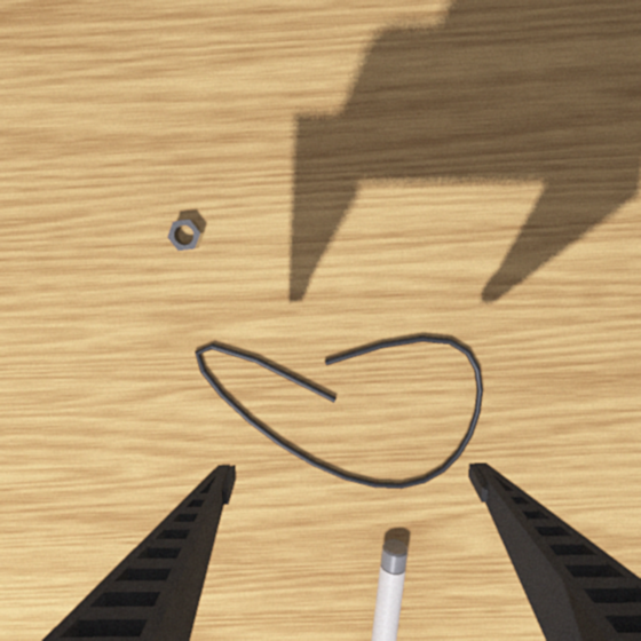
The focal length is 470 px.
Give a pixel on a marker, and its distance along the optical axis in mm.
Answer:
(389, 591), 237 mm

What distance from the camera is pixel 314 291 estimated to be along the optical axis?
218 mm

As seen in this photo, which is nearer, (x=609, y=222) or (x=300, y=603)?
(x=609, y=222)

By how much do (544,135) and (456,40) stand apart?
54 millimetres

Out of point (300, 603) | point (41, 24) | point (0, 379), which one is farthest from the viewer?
point (300, 603)

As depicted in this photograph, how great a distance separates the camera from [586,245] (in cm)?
21.1

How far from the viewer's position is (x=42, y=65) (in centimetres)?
19.8

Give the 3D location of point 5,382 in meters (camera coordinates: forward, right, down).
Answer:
(0.230, -0.154, 0.030)

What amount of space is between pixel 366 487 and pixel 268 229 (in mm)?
137

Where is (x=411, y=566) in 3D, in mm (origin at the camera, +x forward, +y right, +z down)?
(249, 48, 130)

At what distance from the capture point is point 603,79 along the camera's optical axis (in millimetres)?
196

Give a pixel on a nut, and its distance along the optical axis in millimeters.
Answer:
[176, 239], 209 millimeters

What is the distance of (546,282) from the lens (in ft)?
0.71

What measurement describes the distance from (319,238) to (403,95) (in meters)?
0.07

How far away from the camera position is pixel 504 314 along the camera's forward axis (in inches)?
8.61

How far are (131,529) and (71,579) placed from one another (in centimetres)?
4.7

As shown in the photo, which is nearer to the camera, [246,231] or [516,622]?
[246,231]

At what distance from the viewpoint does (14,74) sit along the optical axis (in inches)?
7.85

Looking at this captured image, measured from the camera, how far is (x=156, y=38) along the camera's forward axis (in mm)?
196
